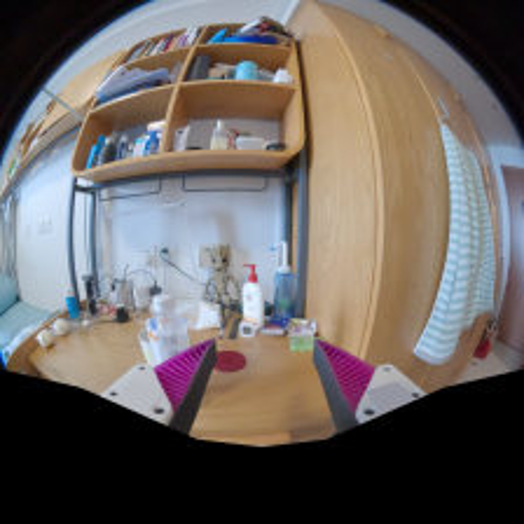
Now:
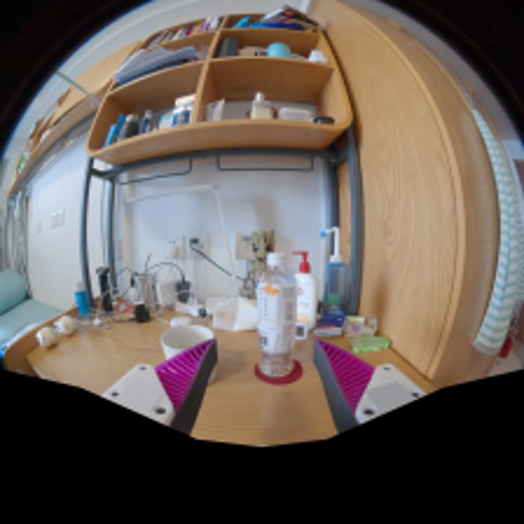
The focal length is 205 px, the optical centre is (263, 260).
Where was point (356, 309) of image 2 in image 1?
[302, 313]
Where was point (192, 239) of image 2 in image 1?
[163, 249]
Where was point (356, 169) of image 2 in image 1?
[304, 190]
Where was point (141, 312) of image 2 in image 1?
[121, 313]
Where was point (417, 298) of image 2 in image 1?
[343, 308]
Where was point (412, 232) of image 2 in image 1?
[341, 253]
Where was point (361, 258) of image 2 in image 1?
[305, 269]
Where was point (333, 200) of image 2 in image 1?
[286, 215]
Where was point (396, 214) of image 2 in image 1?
[330, 235]
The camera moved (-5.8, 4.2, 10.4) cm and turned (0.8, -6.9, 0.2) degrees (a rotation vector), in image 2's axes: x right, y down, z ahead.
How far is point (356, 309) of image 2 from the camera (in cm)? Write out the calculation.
In image 1: (302, 313)
Lens distortion: too large to triangulate
Depth by eye ~ 53.7 cm
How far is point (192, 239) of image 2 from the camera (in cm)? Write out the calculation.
In image 1: (163, 249)
Lens distortion: too large to triangulate
Depth by eye ~ 68.6 cm
